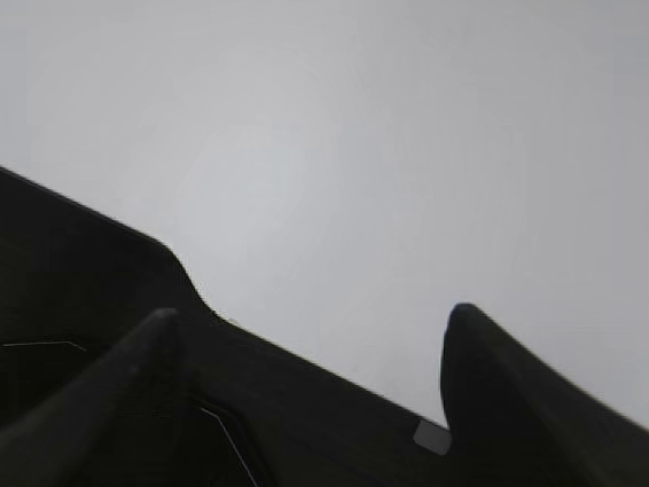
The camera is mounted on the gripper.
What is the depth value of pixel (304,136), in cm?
33.8 cm
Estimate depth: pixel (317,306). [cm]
30.8 cm
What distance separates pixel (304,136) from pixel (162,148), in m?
0.085 m
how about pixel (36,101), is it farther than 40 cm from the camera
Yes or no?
no
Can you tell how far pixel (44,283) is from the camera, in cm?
98.1 cm
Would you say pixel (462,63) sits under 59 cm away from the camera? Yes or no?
yes
